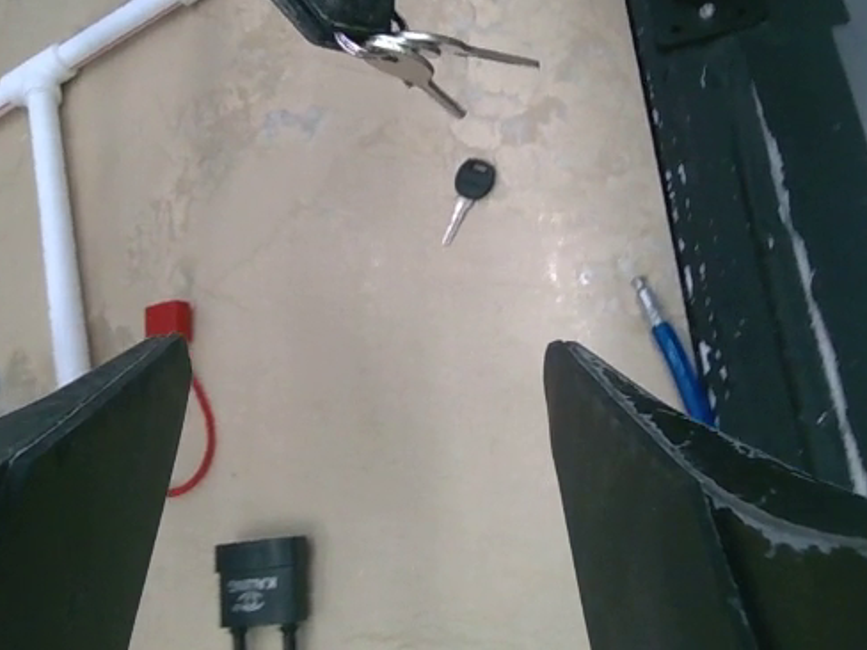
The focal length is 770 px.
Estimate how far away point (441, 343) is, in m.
0.490
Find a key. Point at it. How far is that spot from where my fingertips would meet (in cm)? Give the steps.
Where the fingertips would meet: at (363, 356), depth ≈ 14.8 cm
Key: at (478, 174), depth ≈ 52.1 cm
Forward = object depth - fingertip depth = 52.1 - 14.8 = 37.3 cm
Right of the fingertips ≈ 5.8 cm
Down from the fingertips ≈ -6.2 cm
Straight-line distance = √(forward² + right² + down²) = √(37.3² + 5.8² + (-6.2)²) = 38.3 cm
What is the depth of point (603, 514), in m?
0.106
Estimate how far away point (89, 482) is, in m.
0.101
